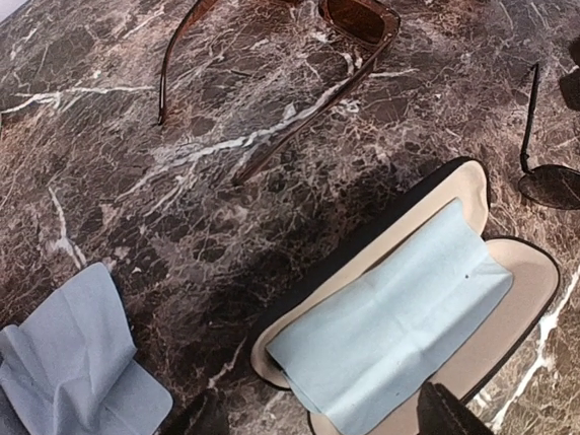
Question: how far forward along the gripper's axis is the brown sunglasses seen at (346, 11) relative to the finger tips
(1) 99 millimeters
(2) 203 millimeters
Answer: (2)

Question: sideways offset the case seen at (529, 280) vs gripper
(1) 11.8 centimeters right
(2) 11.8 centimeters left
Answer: (1)

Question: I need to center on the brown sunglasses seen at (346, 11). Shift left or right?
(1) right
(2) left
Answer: (1)

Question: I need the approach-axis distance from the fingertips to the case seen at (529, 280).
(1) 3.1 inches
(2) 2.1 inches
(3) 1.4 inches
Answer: (1)

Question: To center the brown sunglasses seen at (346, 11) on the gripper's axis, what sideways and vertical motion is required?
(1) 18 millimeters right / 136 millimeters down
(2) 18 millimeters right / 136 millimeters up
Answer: (2)

